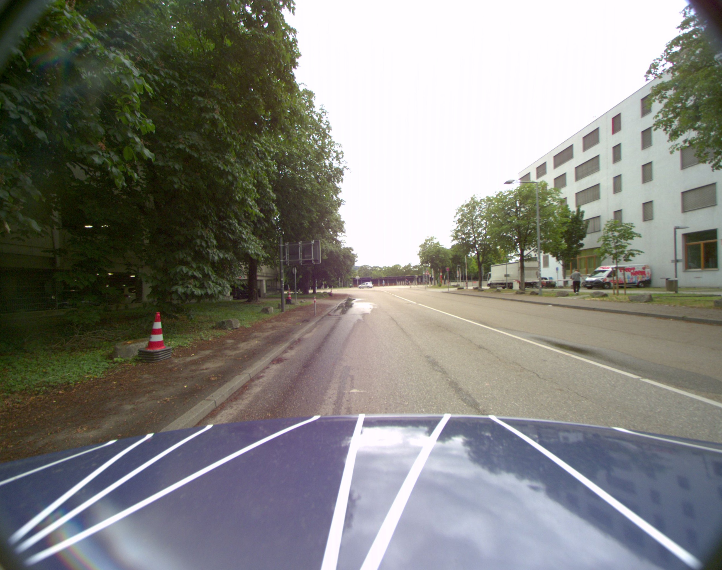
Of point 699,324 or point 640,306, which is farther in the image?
point 640,306

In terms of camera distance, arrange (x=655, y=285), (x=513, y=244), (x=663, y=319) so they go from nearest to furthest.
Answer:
(x=663, y=319) < (x=513, y=244) < (x=655, y=285)

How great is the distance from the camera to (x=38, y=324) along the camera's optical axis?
870cm

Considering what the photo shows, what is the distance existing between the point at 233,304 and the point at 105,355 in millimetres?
11610

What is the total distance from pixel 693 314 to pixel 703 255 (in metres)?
25.3

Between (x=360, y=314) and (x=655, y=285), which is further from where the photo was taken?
(x=655, y=285)

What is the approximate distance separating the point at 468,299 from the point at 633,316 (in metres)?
11.3

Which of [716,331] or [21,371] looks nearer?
[21,371]

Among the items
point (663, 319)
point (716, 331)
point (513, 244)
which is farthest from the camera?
point (513, 244)

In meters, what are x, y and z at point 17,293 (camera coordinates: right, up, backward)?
(-19.08, -0.32, -14.02)

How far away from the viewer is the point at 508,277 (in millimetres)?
33129

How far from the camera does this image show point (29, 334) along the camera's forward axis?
710cm

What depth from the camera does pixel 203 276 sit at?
684 centimetres

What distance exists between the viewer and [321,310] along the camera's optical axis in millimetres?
16425

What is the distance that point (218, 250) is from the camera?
8.20m

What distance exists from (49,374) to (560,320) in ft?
45.9

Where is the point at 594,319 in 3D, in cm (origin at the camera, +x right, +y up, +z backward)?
(881, -118, -963)

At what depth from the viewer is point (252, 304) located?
54.7ft

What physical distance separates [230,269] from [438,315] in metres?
9.39

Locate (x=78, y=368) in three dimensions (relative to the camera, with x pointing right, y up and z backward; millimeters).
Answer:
(-5372, -1524, -4800)

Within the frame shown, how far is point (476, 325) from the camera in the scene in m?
9.38

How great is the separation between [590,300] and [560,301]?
1314mm

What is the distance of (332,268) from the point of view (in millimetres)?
33548
